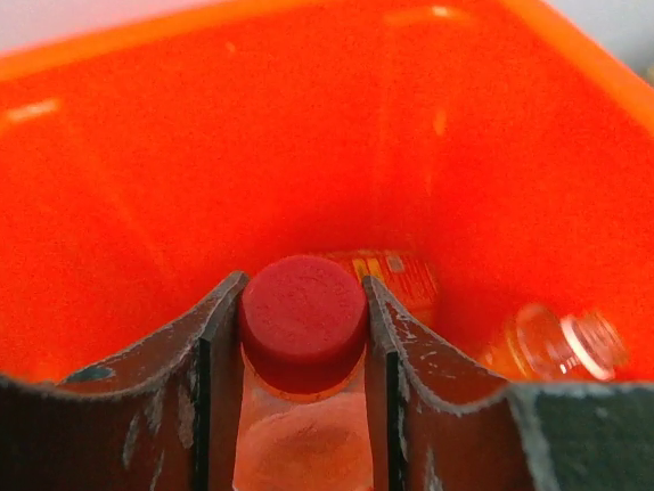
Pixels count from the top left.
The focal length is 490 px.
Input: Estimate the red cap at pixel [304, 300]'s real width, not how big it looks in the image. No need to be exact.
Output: 0.03 meters
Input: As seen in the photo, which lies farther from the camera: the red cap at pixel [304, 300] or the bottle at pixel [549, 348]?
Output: the bottle
